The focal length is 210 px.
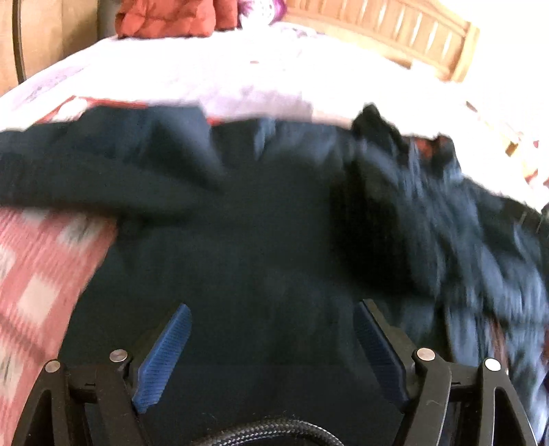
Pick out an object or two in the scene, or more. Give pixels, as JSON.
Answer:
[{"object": "red-and-white patterned cloth", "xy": [37, 284]}, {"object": "large dark navy jacket", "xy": [267, 223]}]

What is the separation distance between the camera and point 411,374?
5.2 cm
